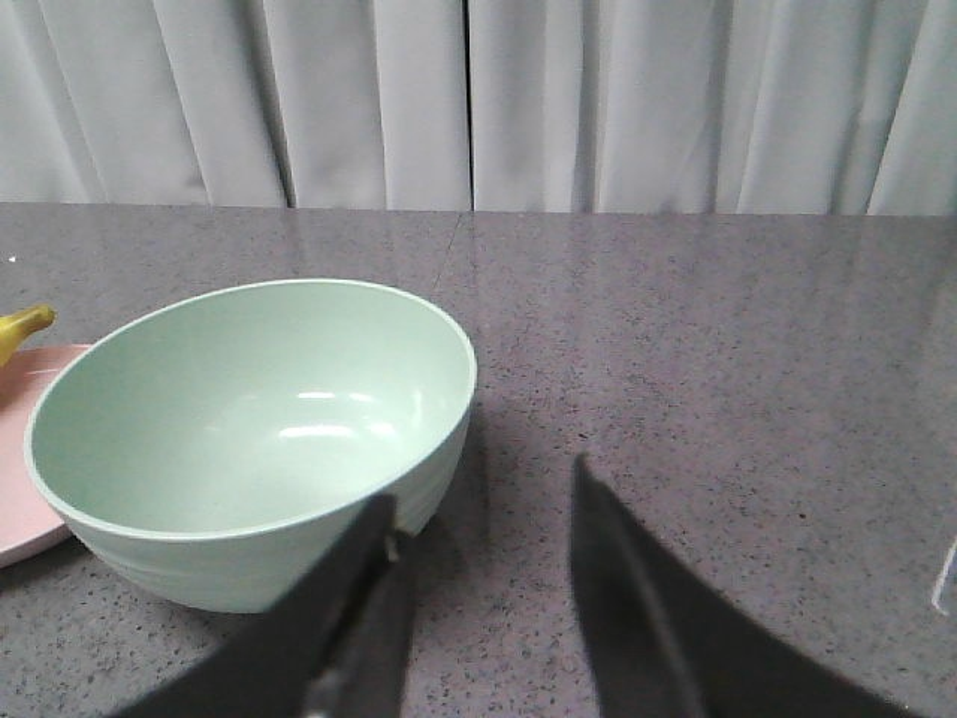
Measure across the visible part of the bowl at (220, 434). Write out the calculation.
Real size: about 18.5 cm
Edge pixels: (72, 530), (462, 331)
Size in pixels = sqrt((462 - 72)^2 + (530 - 331)^2) = 438 px
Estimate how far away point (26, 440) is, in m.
0.31
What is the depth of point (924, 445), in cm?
43.3
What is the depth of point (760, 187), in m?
0.72
